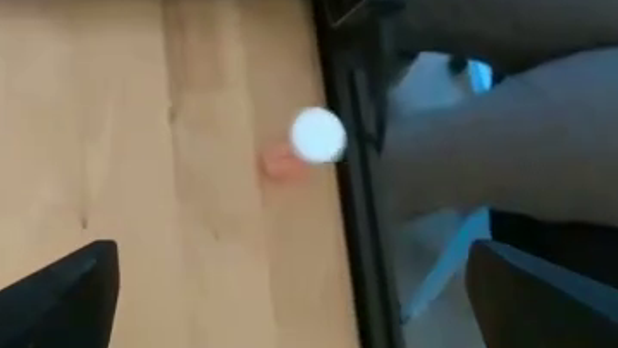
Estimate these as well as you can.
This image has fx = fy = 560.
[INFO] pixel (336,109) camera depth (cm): 34.5
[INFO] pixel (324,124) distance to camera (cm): 26.7
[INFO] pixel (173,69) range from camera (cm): 31.0
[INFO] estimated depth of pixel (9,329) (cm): 6.4
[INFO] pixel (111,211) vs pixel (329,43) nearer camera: pixel (111,211)
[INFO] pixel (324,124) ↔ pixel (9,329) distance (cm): 21.2
